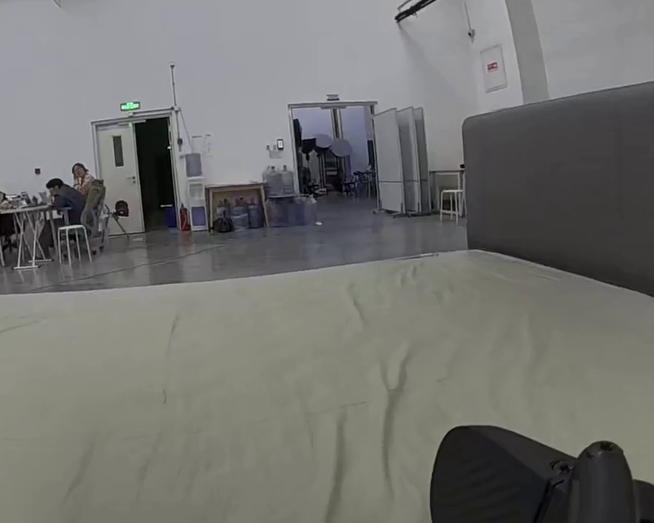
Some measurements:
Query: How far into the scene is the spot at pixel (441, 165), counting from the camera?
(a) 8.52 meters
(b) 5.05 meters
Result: (a) 8.52 meters
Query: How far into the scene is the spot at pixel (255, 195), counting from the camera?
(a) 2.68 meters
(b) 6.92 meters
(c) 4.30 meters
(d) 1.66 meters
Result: (b) 6.92 meters
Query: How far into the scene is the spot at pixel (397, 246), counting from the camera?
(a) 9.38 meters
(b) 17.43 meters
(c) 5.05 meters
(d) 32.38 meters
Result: (c) 5.05 meters
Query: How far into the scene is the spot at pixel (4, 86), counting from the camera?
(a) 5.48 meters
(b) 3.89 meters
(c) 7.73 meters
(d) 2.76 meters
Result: (a) 5.48 meters
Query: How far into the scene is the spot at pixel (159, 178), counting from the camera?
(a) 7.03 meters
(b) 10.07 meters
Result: (a) 7.03 meters
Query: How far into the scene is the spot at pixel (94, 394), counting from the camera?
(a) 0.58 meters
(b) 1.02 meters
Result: (a) 0.58 meters
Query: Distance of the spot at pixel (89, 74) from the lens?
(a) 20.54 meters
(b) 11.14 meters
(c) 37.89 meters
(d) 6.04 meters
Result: (d) 6.04 meters
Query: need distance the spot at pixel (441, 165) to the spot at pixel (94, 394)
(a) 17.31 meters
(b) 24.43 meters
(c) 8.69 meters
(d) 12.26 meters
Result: (c) 8.69 meters
